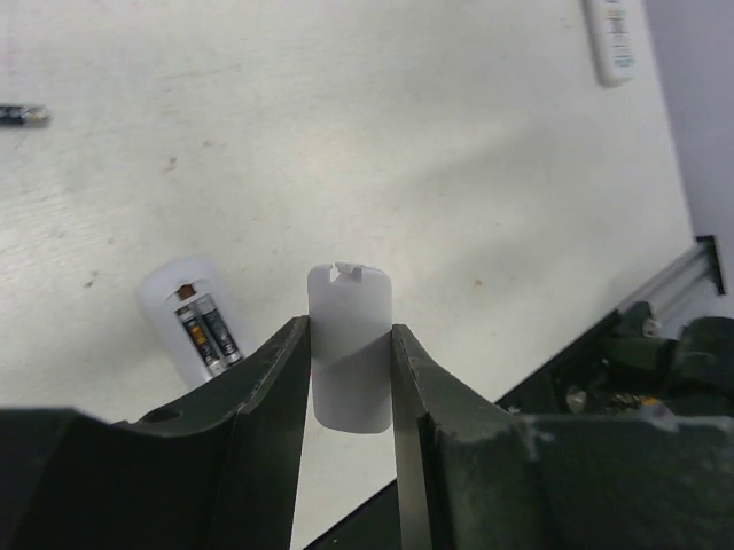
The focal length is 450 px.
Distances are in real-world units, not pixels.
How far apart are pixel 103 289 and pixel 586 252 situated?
454 millimetres

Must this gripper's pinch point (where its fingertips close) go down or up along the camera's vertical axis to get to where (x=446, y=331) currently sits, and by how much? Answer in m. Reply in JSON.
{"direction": "down", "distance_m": 0.026}

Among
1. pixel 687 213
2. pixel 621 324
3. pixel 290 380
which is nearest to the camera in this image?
pixel 290 380

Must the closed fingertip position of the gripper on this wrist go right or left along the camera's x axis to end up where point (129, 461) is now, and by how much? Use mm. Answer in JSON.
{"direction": "left", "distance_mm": 17}

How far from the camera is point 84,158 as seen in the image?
0.244 m

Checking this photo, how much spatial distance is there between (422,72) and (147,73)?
0.214m

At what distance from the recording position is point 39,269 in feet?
0.760

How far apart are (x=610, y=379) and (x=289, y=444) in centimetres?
47.3

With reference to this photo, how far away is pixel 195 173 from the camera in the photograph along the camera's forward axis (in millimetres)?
275

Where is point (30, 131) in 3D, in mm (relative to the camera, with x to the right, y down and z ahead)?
(-174, -77, 231)

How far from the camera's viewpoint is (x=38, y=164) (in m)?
0.233

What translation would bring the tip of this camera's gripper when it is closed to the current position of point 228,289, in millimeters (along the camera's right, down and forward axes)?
(-80, -11, 134)

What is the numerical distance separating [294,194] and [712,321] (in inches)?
15.35

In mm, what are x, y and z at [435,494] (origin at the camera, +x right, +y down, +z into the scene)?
(9, 27, 56)

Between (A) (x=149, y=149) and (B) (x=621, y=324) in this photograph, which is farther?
(B) (x=621, y=324)

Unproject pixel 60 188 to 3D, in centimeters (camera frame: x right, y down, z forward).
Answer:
(-16.2, -4.9, 23.8)

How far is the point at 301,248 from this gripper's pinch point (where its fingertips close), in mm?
170

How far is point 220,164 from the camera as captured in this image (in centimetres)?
28.3

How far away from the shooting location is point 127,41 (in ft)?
0.843

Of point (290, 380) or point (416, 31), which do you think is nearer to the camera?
point (290, 380)

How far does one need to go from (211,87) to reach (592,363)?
17.22 inches

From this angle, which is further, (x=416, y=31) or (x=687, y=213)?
(x=687, y=213)

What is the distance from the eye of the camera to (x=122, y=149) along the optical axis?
25.4 centimetres

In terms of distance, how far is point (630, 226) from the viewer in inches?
21.00

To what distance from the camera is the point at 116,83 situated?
253mm

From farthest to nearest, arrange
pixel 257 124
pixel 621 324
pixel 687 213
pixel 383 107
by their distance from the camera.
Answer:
1. pixel 687 213
2. pixel 621 324
3. pixel 383 107
4. pixel 257 124

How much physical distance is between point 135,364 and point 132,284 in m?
0.046
